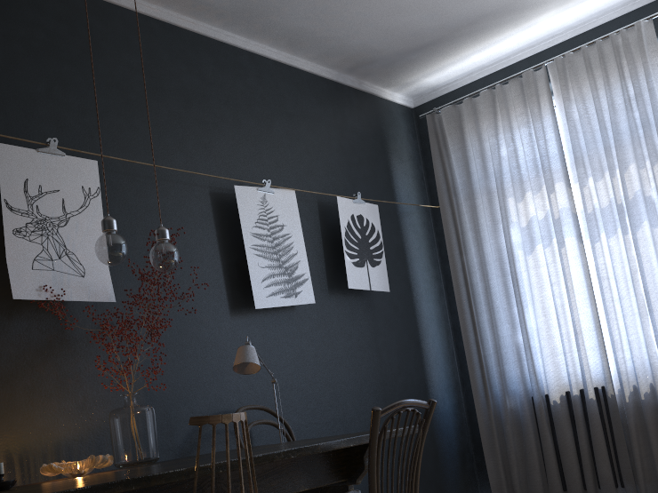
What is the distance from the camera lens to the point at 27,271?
313cm

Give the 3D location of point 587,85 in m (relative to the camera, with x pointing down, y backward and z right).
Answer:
(-0.98, -4.82, 1.57)

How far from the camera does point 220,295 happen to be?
399 centimetres

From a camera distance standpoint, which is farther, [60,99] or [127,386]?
[60,99]

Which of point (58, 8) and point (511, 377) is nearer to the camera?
point (58, 8)

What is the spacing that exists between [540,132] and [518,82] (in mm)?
397

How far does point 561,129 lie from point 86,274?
120 inches

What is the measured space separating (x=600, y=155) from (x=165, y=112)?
2547 millimetres

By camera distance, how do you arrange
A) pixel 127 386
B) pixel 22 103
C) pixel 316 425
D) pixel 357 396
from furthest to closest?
pixel 357 396
pixel 316 425
pixel 22 103
pixel 127 386

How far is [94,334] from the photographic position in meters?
3.28

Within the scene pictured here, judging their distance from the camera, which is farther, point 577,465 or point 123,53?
point 577,465

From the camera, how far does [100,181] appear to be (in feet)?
11.9

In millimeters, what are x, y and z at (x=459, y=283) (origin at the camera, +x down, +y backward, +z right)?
(253, -5309, 881)

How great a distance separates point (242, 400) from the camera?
3.92 m

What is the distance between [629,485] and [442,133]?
2588mm

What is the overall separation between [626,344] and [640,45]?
172 centimetres

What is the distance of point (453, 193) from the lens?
5413 mm

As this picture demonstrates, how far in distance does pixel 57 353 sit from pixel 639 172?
3287 mm

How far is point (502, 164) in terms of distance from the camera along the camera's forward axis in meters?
5.19

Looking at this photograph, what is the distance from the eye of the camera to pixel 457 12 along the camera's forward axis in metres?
4.67

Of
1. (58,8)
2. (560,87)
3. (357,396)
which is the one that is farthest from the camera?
(560,87)

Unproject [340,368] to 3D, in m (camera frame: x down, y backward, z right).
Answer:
(0.71, -4.54, 0.06)

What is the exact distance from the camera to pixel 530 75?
5039mm
